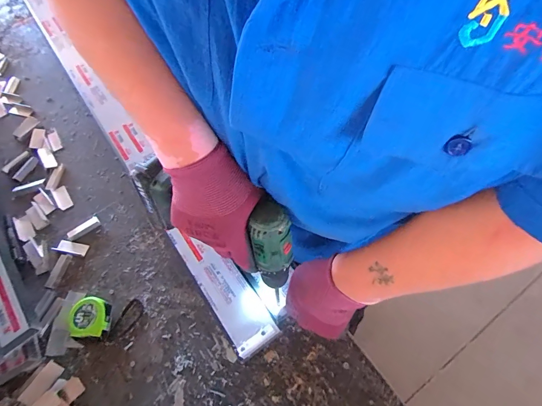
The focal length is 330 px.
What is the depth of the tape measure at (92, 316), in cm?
58.9
